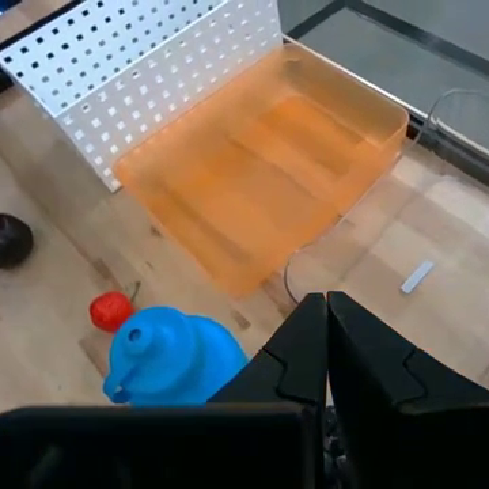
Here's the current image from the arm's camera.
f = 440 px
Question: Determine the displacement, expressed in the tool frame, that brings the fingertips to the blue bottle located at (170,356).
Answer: Measured from the fingertips in the gripper frame, the blue bottle located at (170,356) lies 7.1 centimetres left, 7.5 centimetres down and 9.0 centimetres forward.

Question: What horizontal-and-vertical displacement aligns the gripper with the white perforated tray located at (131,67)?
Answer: Needs 16.8 centimetres left and 6.4 centimetres up to point at the white perforated tray located at (131,67).

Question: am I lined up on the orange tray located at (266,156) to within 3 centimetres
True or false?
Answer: false

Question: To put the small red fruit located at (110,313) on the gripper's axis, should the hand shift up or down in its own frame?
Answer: In the gripper frame, the vertical direction toward the small red fruit located at (110,313) is down.

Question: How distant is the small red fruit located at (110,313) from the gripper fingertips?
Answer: Close to 34.3 centimetres.

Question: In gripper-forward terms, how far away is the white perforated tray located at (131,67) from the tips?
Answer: 36.6 centimetres more.

